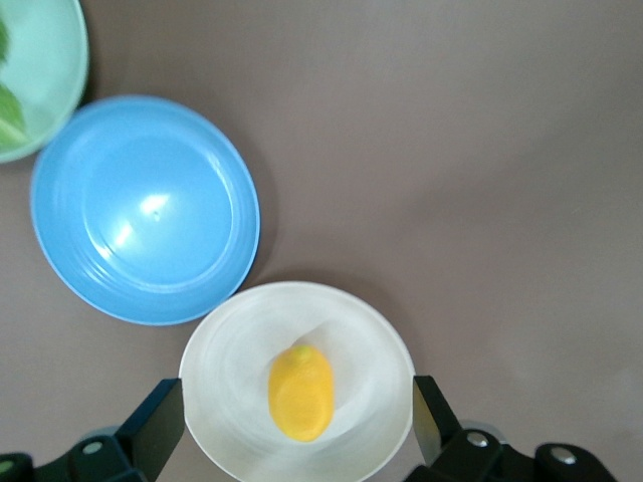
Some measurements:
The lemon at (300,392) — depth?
Roughly 325 millimeters
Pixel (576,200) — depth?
Roughly 350 millimeters
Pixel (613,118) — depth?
Roughly 332 millimeters
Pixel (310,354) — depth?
Roughly 345 millimeters
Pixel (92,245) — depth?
Roughly 352 millimeters
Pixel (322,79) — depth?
Roughly 332 millimeters
